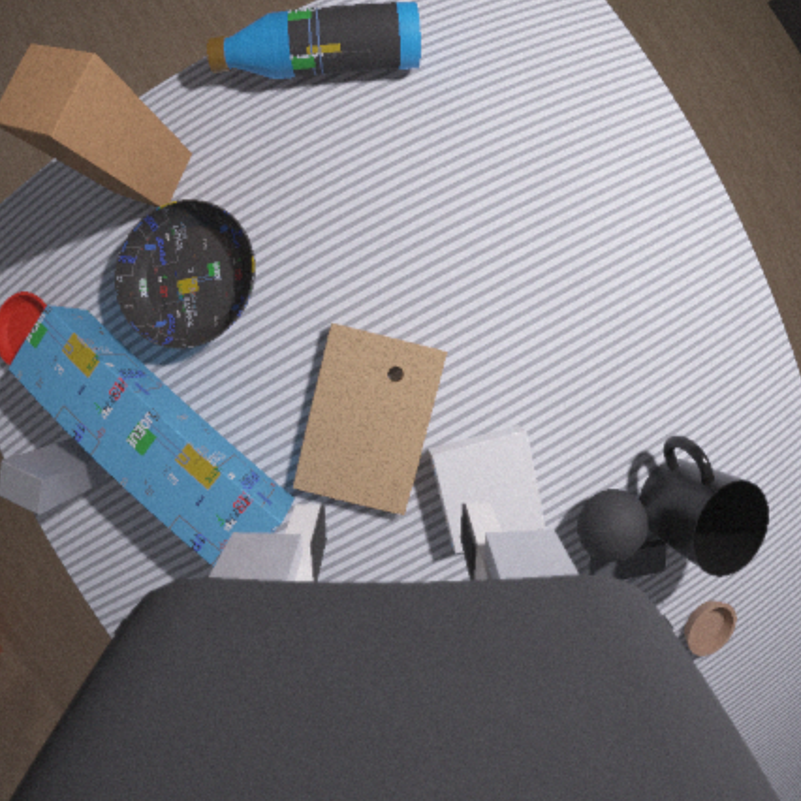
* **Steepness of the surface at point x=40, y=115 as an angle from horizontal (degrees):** 0
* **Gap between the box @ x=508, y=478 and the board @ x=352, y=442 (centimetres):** 0.6
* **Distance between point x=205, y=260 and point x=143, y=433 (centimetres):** 13.8
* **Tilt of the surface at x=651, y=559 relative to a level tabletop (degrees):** 1
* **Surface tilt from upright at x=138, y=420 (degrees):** 90
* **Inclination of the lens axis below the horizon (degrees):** 84
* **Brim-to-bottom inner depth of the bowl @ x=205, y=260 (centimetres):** 2.6
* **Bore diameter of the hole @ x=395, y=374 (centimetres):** 1.2
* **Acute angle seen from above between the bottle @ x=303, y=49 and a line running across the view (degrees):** 4
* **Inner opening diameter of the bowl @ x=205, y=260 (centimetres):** 10.7
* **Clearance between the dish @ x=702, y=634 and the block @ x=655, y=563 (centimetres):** 6.8
